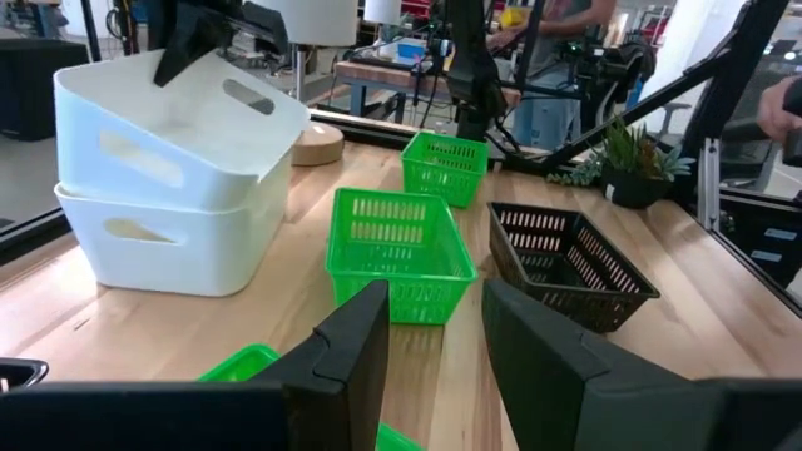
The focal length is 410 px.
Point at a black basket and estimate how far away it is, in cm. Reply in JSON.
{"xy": [558, 261], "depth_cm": 46.1}
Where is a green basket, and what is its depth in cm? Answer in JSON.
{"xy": [453, 150], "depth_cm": 66.8}
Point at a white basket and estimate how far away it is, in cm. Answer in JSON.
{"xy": [173, 169], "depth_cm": 28.5}
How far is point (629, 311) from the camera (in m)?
0.335
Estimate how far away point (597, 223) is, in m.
0.578
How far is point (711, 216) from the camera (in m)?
0.606
